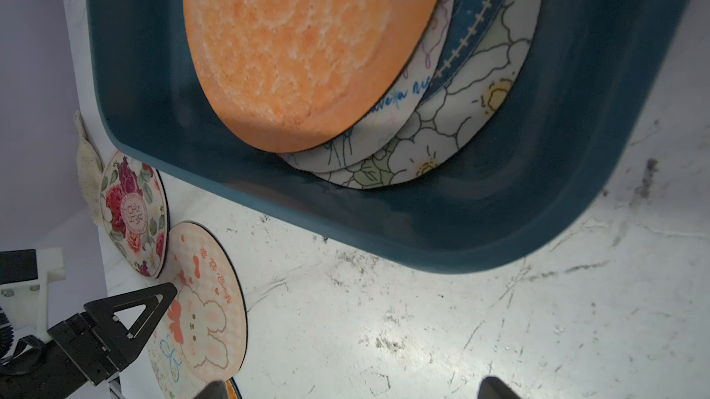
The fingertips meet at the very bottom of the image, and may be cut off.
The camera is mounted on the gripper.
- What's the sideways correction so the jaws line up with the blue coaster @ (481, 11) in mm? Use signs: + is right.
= +60
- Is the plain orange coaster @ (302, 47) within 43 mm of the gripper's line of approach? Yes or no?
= no
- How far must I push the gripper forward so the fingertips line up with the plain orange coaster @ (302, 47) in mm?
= 137
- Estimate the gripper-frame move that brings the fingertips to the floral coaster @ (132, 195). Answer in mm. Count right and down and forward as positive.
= (-301, +48, +310)
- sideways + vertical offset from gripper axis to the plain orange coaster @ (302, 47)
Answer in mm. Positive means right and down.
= (-30, -102)
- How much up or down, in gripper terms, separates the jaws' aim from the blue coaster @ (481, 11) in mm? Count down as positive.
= -113
